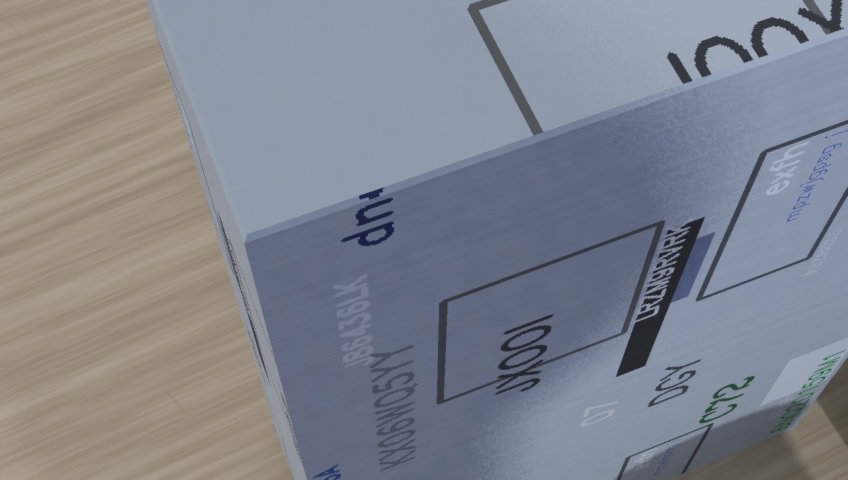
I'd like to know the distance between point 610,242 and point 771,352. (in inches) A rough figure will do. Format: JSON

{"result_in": 5}

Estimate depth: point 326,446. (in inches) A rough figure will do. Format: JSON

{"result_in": 10}

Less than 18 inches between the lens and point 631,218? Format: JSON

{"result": true}

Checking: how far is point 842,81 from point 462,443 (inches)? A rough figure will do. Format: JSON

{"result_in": 5}

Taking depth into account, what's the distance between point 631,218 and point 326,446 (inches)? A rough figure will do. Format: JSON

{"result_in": 3}

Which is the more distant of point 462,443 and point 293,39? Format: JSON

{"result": "point 462,443"}

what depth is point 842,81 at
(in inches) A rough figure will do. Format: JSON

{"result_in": 8}

